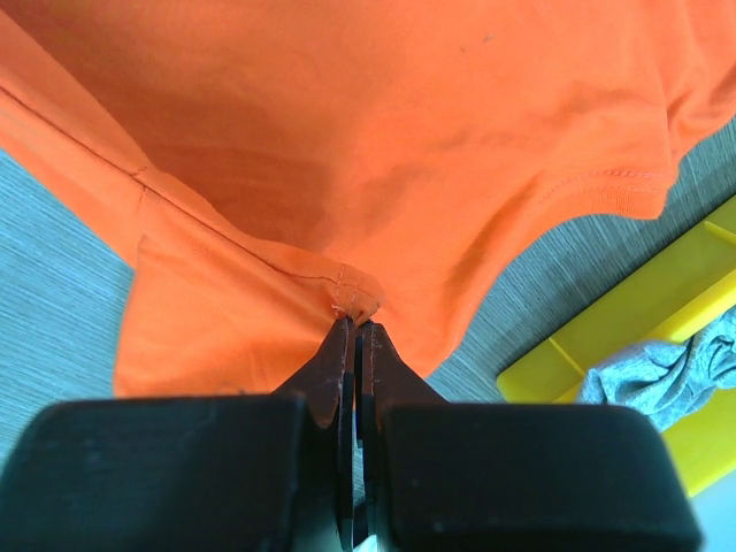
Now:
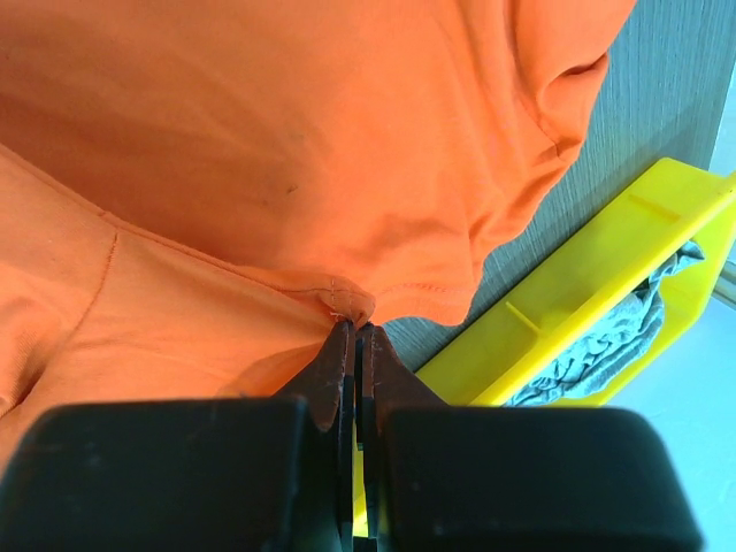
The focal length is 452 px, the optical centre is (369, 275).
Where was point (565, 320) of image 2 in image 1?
out of view
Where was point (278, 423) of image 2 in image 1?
on the gripper
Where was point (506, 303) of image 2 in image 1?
[706, 223]
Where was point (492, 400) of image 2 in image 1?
[696, 316]
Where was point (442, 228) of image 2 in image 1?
[636, 98]
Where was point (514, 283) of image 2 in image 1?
[715, 205]
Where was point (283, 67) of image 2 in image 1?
out of view
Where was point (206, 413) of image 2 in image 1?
on the gripper
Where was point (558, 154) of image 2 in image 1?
out of view
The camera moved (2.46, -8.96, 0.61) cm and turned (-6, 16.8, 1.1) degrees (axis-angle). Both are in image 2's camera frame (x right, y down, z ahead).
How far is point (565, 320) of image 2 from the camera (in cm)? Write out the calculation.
In image 1: out of view, so can't triangulate
Depth ≈ 30.6 cm
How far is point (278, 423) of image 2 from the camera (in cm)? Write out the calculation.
In image 1: it moves with the camera, so can't triangulate
Depth ≈ 3.4 cm
